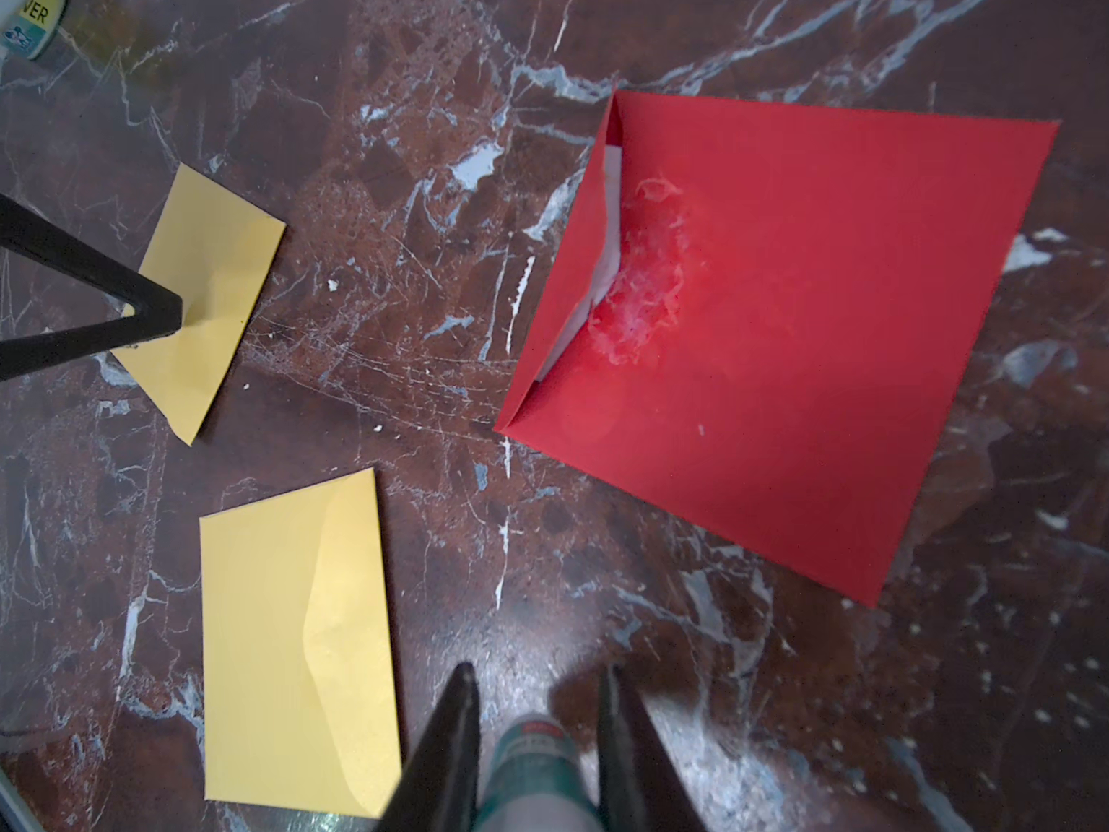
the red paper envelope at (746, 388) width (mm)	111
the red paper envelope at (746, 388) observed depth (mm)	130
